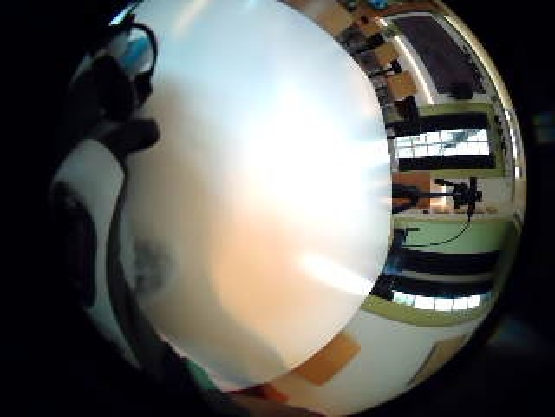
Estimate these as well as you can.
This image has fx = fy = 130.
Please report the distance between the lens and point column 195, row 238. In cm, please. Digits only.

6.1

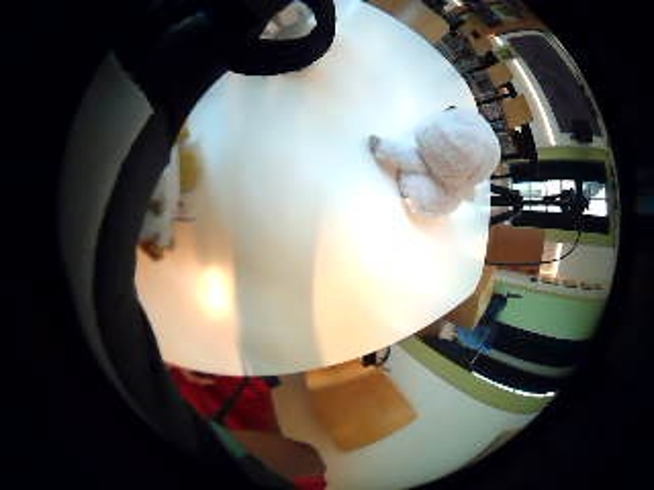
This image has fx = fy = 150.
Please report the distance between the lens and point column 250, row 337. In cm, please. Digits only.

12.3

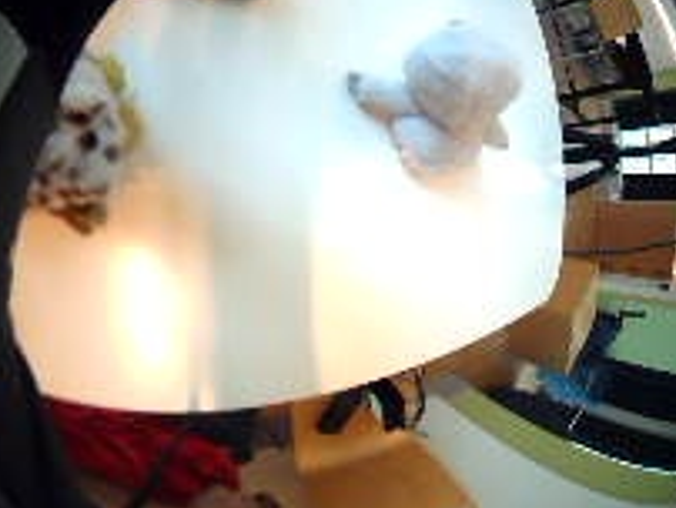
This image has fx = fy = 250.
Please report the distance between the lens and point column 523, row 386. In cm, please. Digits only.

152.4

